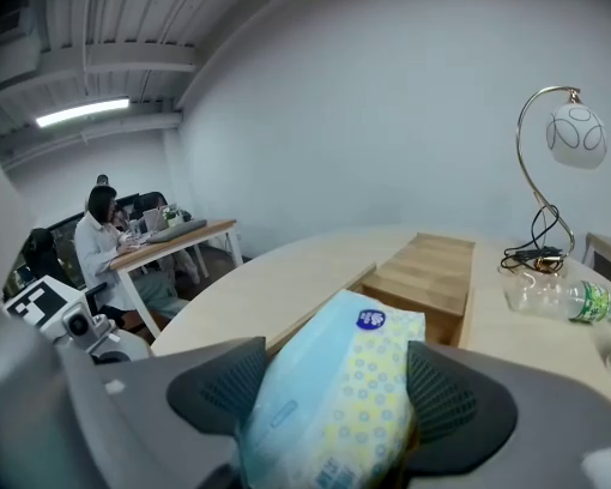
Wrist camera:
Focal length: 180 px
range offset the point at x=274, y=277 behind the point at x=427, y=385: 34.2cm
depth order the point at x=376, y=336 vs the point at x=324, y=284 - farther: the point at x=324, y=284
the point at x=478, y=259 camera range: 31.0cm
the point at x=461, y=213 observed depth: 76.3cm
